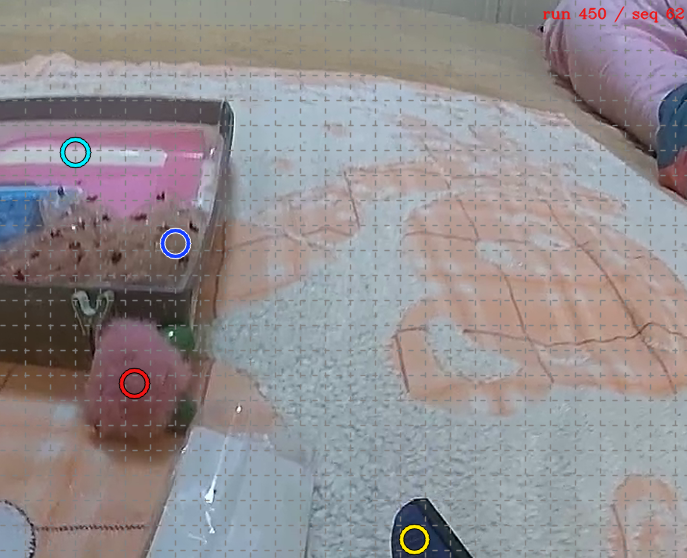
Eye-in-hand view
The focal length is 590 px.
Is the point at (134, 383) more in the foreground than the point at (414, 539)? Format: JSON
{"estimate": false}

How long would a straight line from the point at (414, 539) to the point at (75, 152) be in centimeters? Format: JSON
{"estimate_cm": 34.6}

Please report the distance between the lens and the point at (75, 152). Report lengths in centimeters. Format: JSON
{"estimate_cm": 36.0}

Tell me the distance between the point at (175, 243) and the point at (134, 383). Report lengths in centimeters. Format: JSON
{"estimate_cm": 6.0}

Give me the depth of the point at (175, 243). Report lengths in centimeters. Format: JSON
{"estimate_cm": 20.8}

